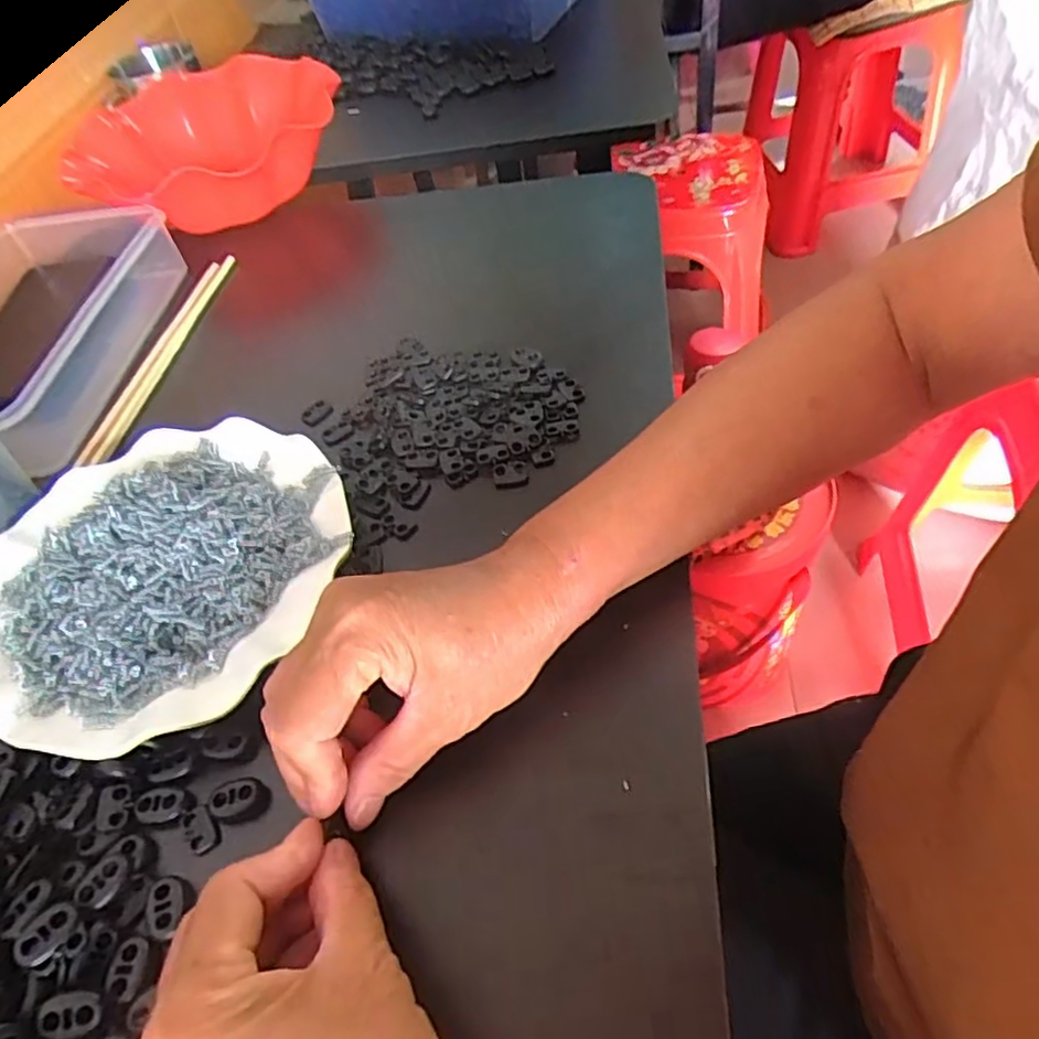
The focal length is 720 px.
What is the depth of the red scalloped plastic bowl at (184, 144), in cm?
63.6
